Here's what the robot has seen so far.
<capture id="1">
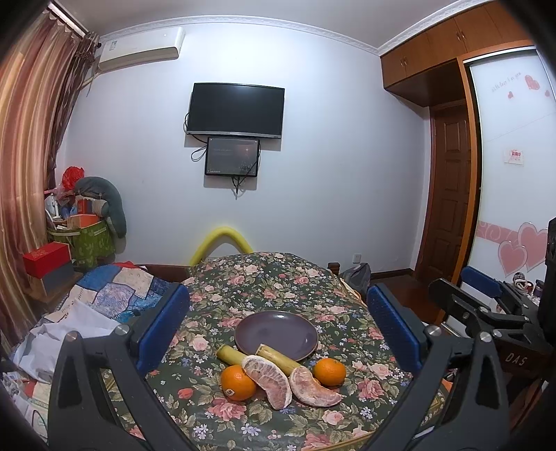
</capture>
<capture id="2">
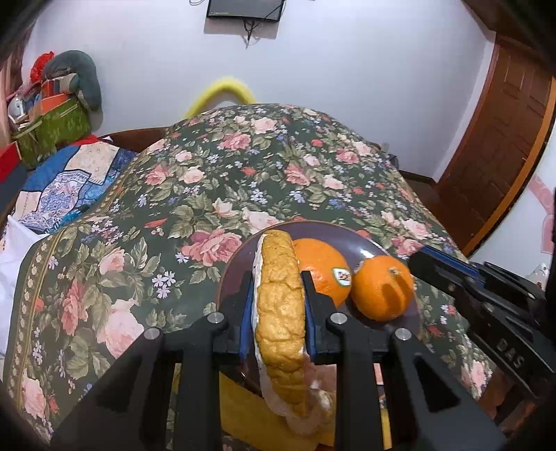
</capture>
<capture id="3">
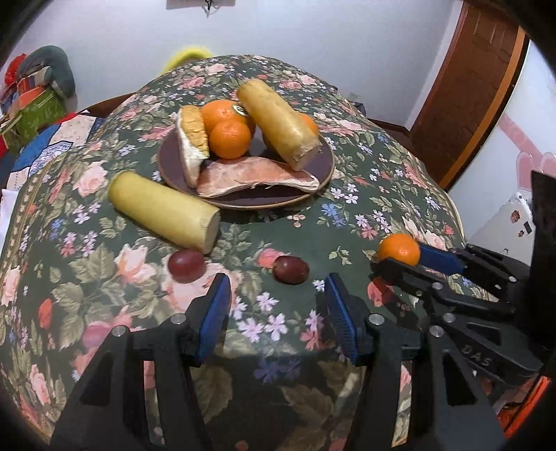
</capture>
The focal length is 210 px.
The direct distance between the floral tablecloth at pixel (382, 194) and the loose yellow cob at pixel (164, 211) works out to 22 cm.
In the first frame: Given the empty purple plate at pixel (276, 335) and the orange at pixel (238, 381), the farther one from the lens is the empty purple plate.
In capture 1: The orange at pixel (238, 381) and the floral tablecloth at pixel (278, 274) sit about 57 cm from each other.
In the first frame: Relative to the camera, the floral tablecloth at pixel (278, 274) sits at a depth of 83 cm.
